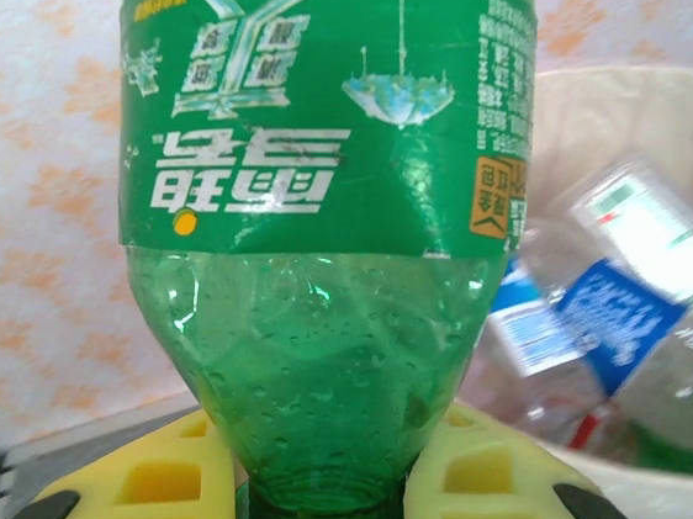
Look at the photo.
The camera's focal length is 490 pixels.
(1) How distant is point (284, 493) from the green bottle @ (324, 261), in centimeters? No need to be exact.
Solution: Around 3 cm.
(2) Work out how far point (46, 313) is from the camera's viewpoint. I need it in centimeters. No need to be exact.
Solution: Its depth is about 46 cm.
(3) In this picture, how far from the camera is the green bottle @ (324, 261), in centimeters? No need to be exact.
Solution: 5 cm from the camera.
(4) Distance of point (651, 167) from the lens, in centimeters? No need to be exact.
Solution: Maybe 26 cm.
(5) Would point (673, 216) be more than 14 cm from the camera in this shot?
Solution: yes
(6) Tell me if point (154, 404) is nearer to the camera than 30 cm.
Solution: no
